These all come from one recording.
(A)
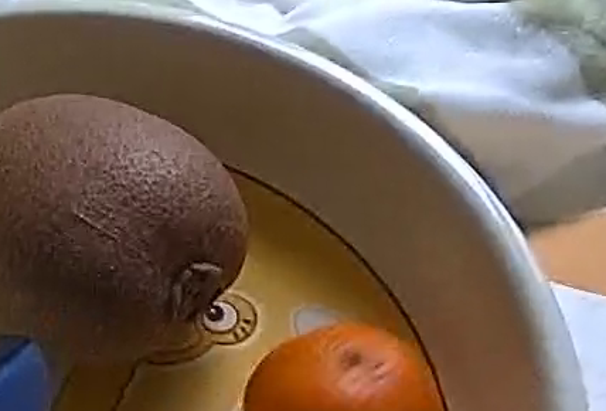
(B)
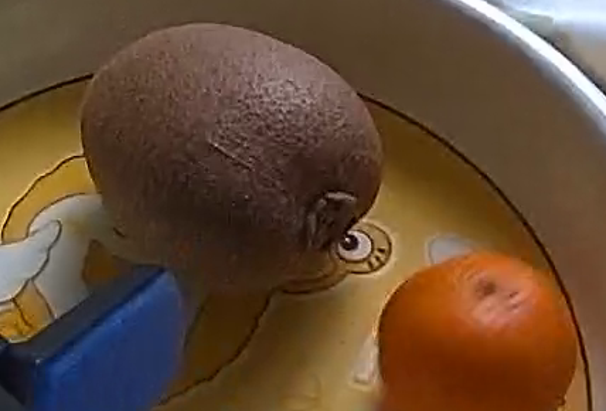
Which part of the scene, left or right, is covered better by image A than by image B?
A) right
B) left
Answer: A
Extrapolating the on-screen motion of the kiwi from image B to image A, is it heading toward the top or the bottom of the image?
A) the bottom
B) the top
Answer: A
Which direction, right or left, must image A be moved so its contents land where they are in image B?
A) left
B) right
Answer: B
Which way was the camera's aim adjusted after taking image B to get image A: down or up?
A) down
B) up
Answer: B
